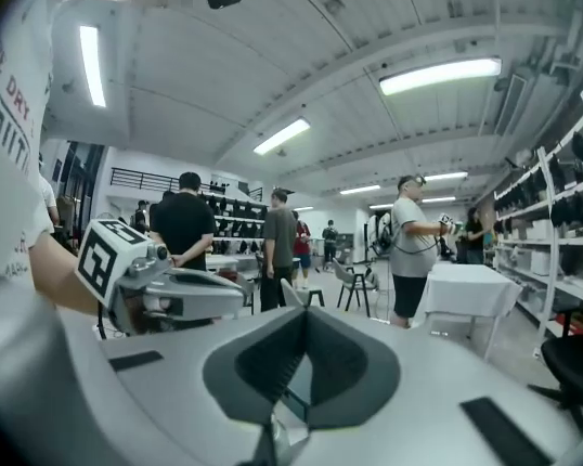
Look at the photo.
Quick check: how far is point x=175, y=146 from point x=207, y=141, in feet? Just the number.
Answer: 2.7
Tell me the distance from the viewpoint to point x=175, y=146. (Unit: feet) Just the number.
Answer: 9.6
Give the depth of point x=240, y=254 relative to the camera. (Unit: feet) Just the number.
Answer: 11.8
